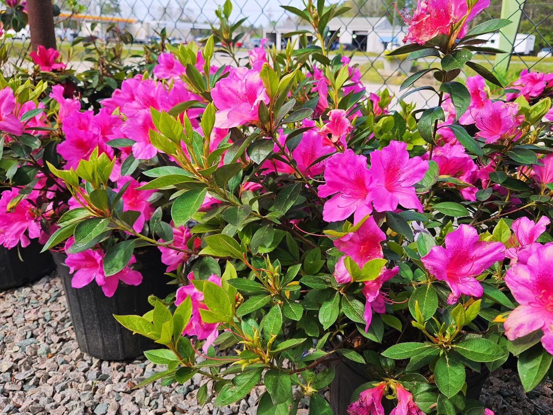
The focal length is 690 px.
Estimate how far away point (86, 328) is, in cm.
143.2
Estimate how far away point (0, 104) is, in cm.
109.5
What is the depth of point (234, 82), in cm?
90.9
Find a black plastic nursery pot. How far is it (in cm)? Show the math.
Position in the image: (360, 377)
Edge pixels: (330, 387), (485, 381)
Span in pixels = √((485 − 330)² + (387 − 381)²) = 155 px
True span ≈ 24.2 cm
Distance = focal length × true span / span in pixels = 690 × 24.2 / 155 = 107.7 cm
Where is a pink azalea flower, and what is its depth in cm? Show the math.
Position in the image: (463, 260)
Edge pixels: (436, 277), (500, 242)
Span in pixels = √((500 − 436)² + (277 − 242)²) = 73 px
True span ≈ 8.9 cm
Distance = focal length × true span / span in pixels = 690 × 8.9 / 73 = 84.1 cm
